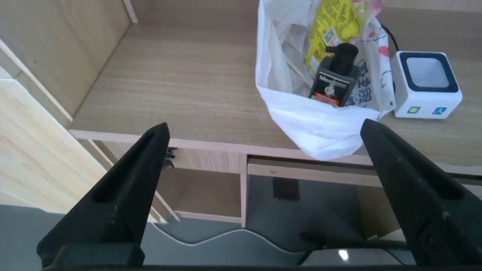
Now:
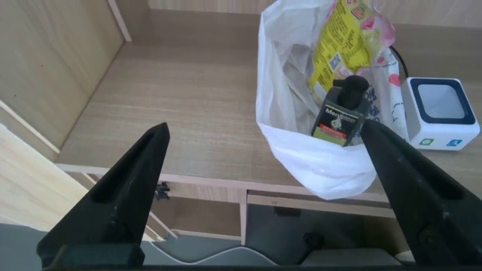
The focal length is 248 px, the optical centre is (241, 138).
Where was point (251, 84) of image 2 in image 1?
[251, 61]
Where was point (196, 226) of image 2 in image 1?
[198, 207]
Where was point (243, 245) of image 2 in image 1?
[243, 227]
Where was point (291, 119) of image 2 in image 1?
[288, 90]
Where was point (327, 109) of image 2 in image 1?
[321, 76]
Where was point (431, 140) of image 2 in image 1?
[418, 108]
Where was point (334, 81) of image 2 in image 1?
[327, 48]
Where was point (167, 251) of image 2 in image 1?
[170, 233]
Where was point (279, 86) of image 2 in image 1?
[277, 60]
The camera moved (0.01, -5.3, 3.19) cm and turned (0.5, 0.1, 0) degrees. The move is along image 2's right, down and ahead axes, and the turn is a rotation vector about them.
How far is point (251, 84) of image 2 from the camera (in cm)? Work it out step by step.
Same point in image 1: (251, 61)
Lens distortion: small
Without the rotation = (251, 61) rotated by (-0.5, -0.1, 0) degrees = (251, 63)
Parallax in y = 63 - 84 = -21 px
Pixels from centre = 63 - 138 = -75 px
Depth = (focal length * move down - pixels from centre * move ahead) / parallax = (248 * (-5.3) - (-75) * 3.19) / (-21) = (-1314.4 - (-239.25)) / (-21) = -1075.15 / (-21) = 51.2 cm
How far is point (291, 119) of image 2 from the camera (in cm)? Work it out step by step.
Same point in image 1: (288, 90)
Lens distortion: small
Without the rotation = (288, 90) rotated by (-0.5, -0.1, 0) degrees = (287, 92)
Parallax in y = 92 - 119 = -27 px
Pixels from centre = 92 - 138 = -46 px
Depth = (focal length * move down - pixels from centre * move ahead) / parallax = (248 * (-5.3) - (-46) * 3.19) / (-27) = (-1314.4 - (-146.74)) / (-27) = -1167.66 / (-27) = 43.2 cm
